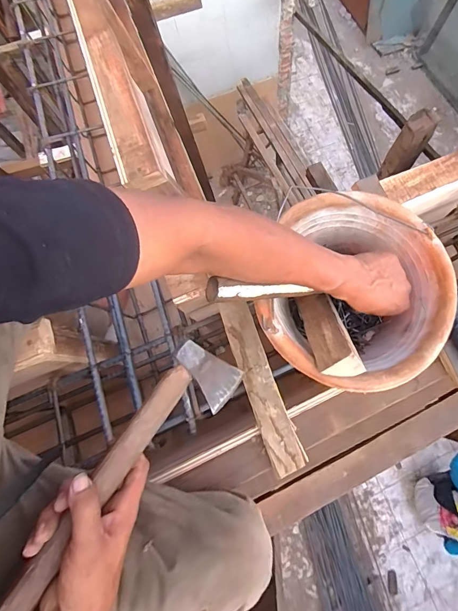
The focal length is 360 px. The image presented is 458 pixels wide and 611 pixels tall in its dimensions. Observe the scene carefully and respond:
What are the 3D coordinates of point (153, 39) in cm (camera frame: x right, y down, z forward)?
(-18.0, -61.6, 73.9)

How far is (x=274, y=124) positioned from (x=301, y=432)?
2.574 m

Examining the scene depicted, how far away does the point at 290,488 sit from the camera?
0.861m

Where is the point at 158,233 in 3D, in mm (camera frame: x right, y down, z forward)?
(-55, -60, 283)

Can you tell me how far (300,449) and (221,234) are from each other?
13.44 inches

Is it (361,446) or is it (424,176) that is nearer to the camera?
(424,176)

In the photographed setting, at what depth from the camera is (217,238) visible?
0.321 meters

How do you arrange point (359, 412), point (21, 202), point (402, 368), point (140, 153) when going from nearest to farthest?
point (21, 202), point (402, 368), point (359, 412), point (140, 153)

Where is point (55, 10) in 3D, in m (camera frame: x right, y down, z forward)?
(-0.588, -0.991, 1.088)

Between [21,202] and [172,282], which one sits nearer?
[21,202]

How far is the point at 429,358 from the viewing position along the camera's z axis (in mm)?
416

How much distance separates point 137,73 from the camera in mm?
1029

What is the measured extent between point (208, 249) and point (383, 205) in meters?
0.279

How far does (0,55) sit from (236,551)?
1.623m

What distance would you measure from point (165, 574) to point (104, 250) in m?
0.370

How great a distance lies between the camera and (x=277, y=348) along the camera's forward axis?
447 millimetres

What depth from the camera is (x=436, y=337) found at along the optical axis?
42.2 centimetres

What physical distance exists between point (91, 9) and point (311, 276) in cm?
79.0

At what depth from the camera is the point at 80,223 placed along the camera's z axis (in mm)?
234

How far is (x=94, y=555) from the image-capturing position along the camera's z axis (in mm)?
409

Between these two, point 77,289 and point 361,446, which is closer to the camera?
point 77,289

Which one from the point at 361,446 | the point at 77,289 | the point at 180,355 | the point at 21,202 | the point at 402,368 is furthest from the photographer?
the point at 361,446

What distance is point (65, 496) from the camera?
0.438 m
